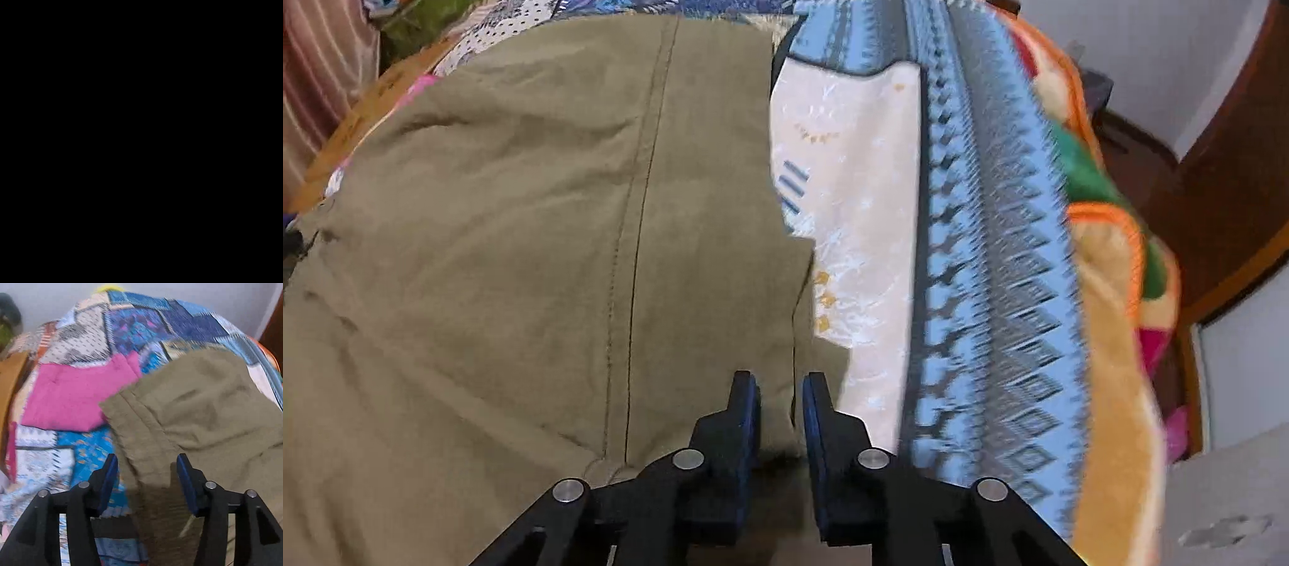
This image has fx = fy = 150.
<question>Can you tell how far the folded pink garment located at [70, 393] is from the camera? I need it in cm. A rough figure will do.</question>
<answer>26 cm</answer>
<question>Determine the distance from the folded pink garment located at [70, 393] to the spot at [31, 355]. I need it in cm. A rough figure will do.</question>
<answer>47 cm</answer>
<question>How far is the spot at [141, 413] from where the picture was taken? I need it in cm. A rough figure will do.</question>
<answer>18 cm</answer>
